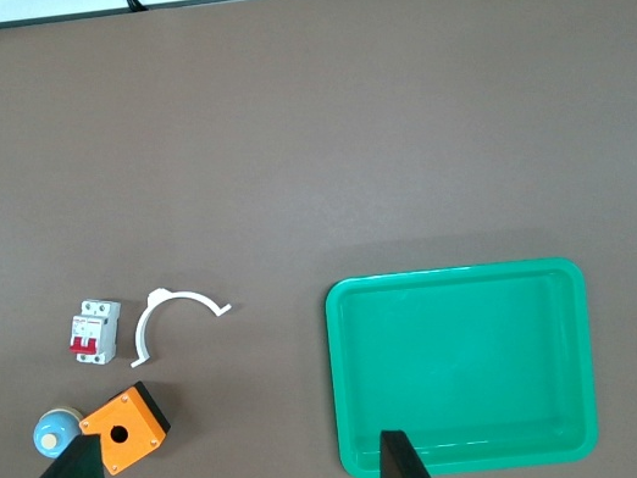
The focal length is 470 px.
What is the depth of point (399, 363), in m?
0.622
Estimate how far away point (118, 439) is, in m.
0.579
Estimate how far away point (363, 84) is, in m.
0.617
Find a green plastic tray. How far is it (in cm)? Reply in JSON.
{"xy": [469, 359], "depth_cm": 62.1}
